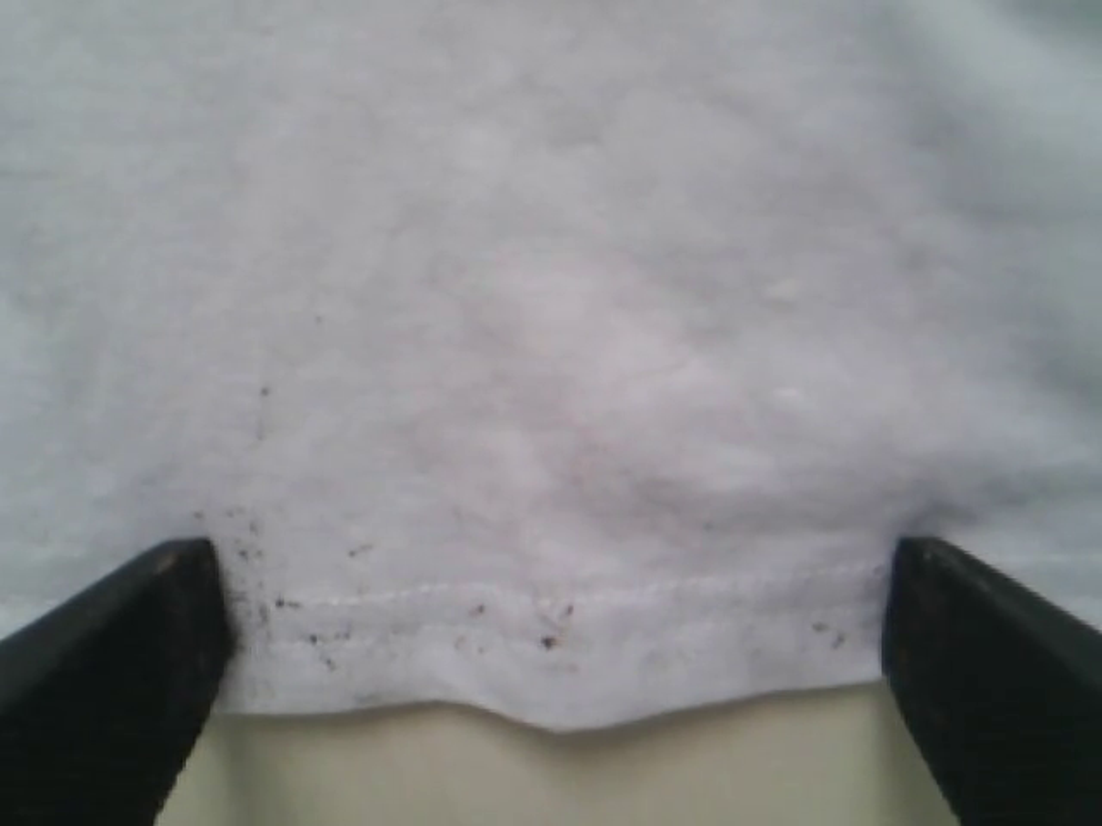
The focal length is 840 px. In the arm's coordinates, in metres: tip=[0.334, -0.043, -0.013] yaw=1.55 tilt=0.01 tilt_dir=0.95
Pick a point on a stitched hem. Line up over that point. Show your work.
Stitched hem: at (553, 611)
Going straight down, the gripper lands at: (559, 589)
Gap right in the picture: about -0.001 m
Gap up in the picture: about -0.003 m
Picture right, in the arm's axes = (cos(yaw), sin(yaw)) = (cos(1.55), sin(1.55)) = (0.021, 1.000)
Picture up, in the arm's axes = (-sin(yaw), cos(yaw)) = (-1.000, 0.021)
Move = gap right * picture right + gap up * picture up = -0.001 * (0.021, 1.000) + (-0.003) * (-1.000, 0.021) = (0.003, -0.001) m
Target = tip + move = (0.334, -0.043) + (0.003, -0.001) = (0.337, -0.044) m
Distance to move = sqrt(0.003^2 + (-0.001)^2) = 0.003 m
Lined up before the move (within 0.02 m)? 0.003 < 0.02, so yes
